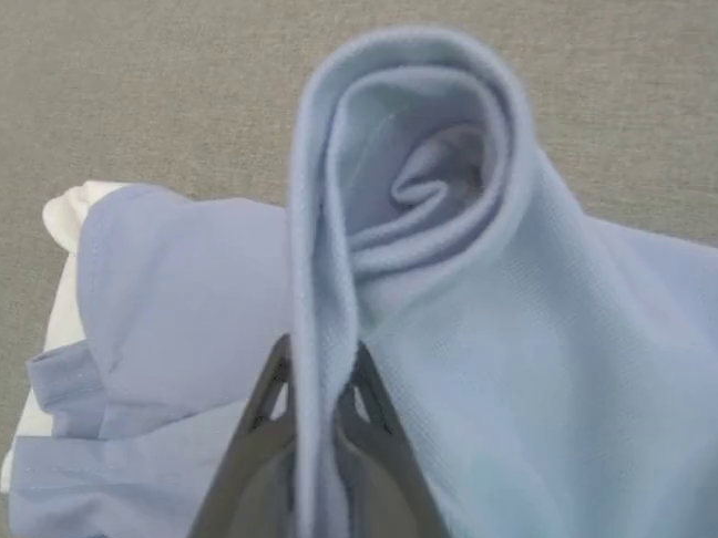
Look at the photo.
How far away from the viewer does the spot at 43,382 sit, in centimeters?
Around 20.7 cm.
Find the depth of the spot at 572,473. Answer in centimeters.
Maybe 12.8 cm.
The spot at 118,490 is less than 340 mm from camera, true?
Yep
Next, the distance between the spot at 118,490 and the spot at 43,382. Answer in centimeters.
Around 6.3 cm, point to point.
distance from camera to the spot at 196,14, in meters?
Maybe 0.270 m.
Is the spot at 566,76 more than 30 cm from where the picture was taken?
Nope
